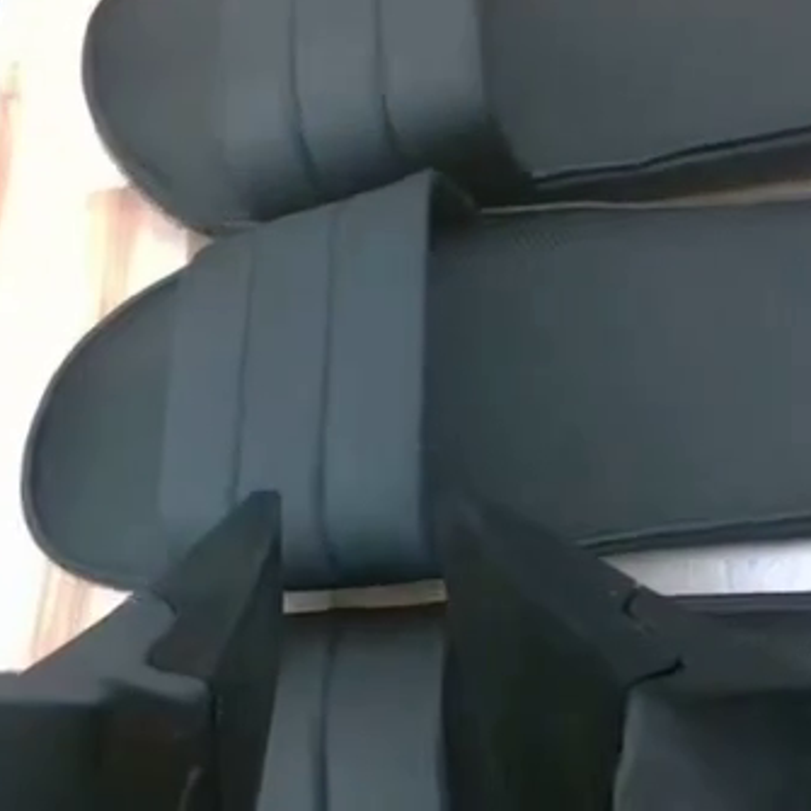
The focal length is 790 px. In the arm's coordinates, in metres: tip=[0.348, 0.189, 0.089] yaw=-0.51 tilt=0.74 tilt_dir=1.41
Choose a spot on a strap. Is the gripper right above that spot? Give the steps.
Strap: at (296, 352)
Where the gripper would land: (412, 545)
Offset right in the image ≈ -0.023 m
Offset up in the image ≈ 0.041 m
Image right, in the arm's axes = (cos(yaw), sin(yaw)) = (cos(-0.51), sin(-0.51)) = (0.873, -0.488)
Image up, in the arm's axes = (-sin(yaw), cos(yaw)) = (0.488, 0.873)
Move = offset right · image right + offset up · image up = -0.023 · (0.873, -0.488) + 0.041 · (0.488, 0.873) = (0.000, 0.047) m
New position = tip + move = (0.348, 0.189) + (0.000, 0.047) = (0.348, 0.236) m
Distance to move = √(0.000² + 0.047²) = 0.047 m
Lined up (within 0.02 m)? 0.047 ≥ 0.02, so no
